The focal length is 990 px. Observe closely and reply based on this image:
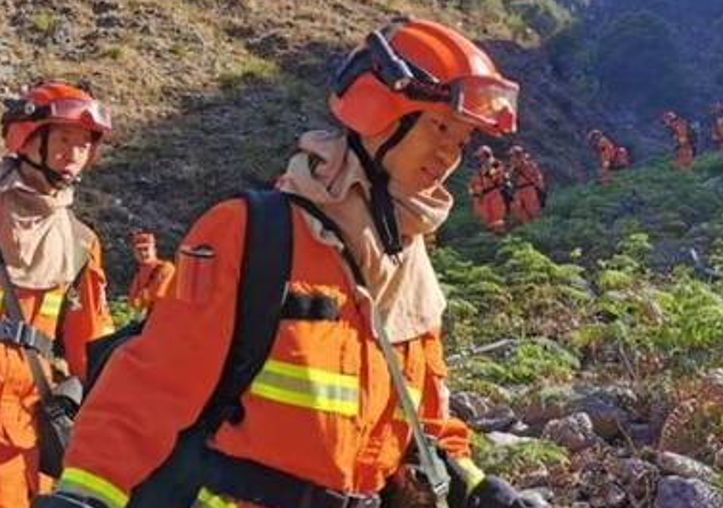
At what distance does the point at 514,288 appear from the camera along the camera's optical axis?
27.0ft

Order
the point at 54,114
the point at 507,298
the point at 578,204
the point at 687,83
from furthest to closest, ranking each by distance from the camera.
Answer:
the point at 687,83 > the point at 578,204 > the point at 507,298 > the point at 54,114

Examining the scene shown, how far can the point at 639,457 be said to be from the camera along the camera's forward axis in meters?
4.00

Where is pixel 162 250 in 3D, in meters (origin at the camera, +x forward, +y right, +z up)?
(15.42, -3.10, 0.06)

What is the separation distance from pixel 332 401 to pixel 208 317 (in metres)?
0.27

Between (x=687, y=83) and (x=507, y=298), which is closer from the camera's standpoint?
(x=507, y=298)

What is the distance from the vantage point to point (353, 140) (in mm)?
1947

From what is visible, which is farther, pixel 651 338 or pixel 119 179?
pixel 119 179

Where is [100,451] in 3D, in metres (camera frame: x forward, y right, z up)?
(1.67, -0.43, -0.33)

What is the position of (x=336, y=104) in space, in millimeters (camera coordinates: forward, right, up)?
(1956, -49, 298)

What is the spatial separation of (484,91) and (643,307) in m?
4.47

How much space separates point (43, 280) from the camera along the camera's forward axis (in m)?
3.43

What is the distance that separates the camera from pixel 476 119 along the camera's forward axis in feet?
6.04

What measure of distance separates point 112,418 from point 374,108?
0.74 m

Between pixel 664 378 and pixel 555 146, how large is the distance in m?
21.9

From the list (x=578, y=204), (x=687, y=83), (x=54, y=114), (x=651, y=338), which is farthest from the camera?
(x=687, y=83)

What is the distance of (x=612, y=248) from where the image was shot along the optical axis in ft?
36.3

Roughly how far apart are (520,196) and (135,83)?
9534 millimetres

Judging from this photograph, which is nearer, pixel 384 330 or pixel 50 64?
pixel 384 330

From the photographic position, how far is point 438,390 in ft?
7.15

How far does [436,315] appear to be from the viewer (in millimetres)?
2056

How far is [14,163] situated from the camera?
11.5ft

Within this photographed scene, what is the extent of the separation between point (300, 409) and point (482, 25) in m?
34.2
